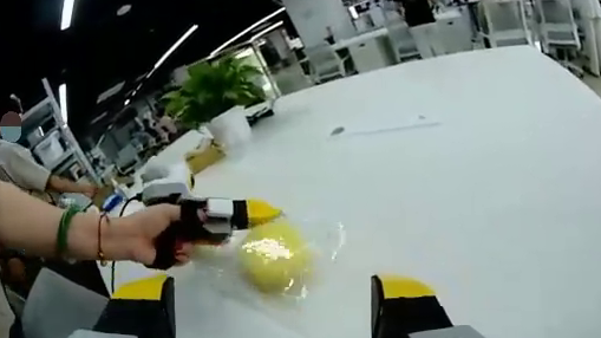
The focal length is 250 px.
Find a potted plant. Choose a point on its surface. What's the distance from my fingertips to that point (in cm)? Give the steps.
Where the fingertips would meet: at (292, 271), depth ≈ 12.8 cm
Potted plant: at (211, 89), depth ≈ 80.3 cm
Forward = object depth - fingertip depth = 80.3 - 12.8 = 67.5 cm
Right of the fingertips ≈ -21.5 cm
Down from the fingertips ≈ -33.0 cm
Straight-line distance = sqrt(forward^2 + right^2 + down^2) = sqrt(67.5^2 + (-21.5)^2 + (-33.0)^2) = 78.2 cm
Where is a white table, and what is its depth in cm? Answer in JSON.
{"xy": [483, 162], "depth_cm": 26.0}
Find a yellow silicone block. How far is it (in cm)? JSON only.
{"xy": [270, 254], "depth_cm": 27.6}
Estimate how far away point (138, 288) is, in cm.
8.9
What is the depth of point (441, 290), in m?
0.172
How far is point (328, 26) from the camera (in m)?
4.575
